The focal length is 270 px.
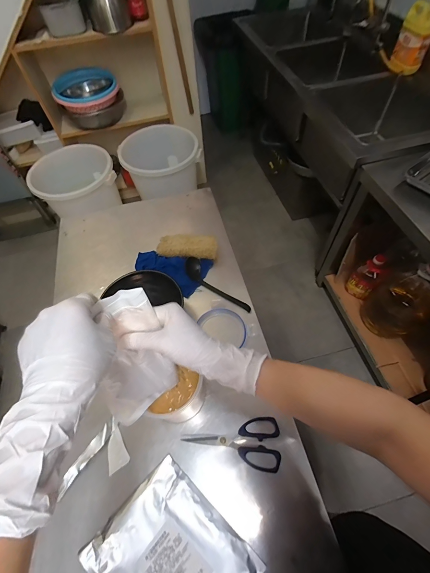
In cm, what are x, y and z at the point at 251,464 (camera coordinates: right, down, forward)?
(6.8, 33.2, 50.8)

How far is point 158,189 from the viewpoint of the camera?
5.081 ft

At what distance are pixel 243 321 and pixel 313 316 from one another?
1.079 metres

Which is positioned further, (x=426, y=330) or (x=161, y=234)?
(x=426, y=330)

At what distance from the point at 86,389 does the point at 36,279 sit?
190.7cm

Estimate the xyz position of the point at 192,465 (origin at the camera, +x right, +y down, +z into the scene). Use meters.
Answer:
(-0.042, 0.338, 0.515)

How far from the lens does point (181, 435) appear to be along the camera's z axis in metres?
0.541

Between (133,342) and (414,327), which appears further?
(414,327)

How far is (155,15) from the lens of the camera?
1.428 m

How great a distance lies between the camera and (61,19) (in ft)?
4.544

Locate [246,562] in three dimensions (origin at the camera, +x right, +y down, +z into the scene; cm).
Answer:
(5.1, 44.3, 43.8)

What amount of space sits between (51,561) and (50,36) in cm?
207.8

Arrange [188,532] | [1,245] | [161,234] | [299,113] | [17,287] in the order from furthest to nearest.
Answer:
[1,245] → [17,287] → [299,113] → [161,234] → [188,532]

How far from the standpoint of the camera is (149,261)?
740mm

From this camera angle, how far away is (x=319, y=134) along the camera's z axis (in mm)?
1179

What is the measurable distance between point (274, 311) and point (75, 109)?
1.699 metres

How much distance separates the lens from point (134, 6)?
4.698 feet

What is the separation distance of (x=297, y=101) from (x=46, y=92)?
1.583m

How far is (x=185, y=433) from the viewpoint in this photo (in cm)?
54.6

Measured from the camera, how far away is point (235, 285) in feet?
2.354

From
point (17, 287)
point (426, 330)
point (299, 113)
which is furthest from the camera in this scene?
point (17, 287)

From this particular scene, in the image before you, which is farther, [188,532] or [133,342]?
[188,532]

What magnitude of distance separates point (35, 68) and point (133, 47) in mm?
610
